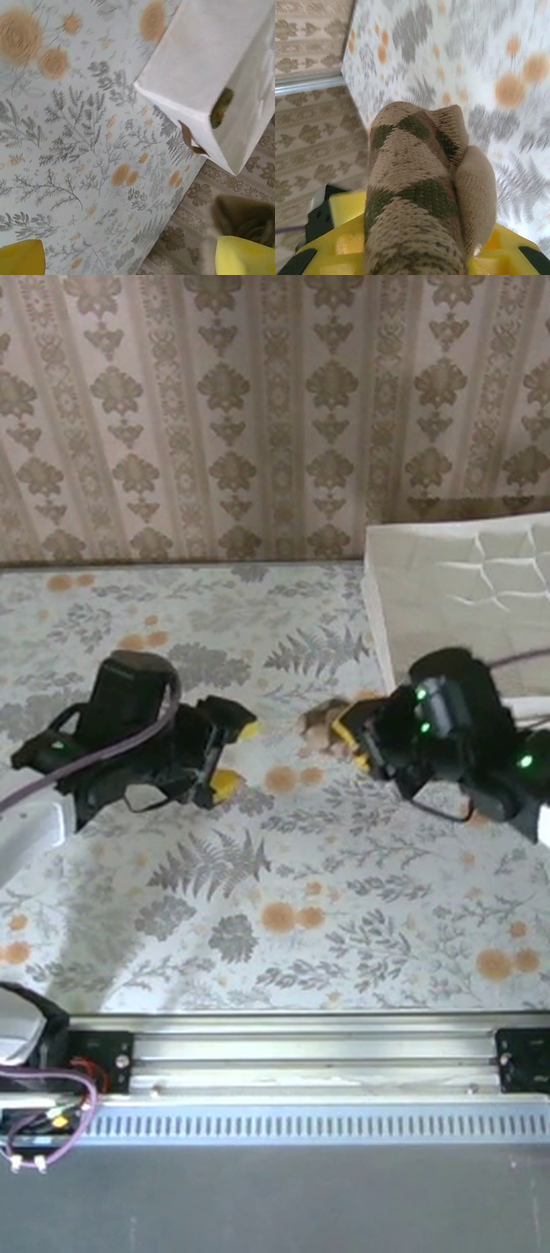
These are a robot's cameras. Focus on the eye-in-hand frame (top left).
| planar gripper move to the tray located at (230, 42) | right 11.1 cm, up 4.5 cm |
| the tray located at (230, 42) depth along approach from the fingertips | 25.2 cm |
